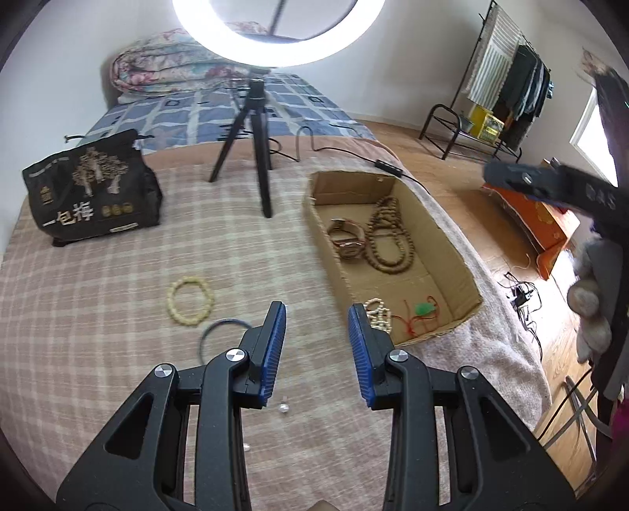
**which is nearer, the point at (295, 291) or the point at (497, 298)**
The point at (295, 291)

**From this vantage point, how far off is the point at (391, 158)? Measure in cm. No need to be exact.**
59 centimeters

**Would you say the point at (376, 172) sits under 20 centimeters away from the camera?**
No

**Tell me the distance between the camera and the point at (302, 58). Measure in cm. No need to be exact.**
24 centimeters

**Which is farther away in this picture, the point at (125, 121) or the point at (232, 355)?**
The point at (125, 121)

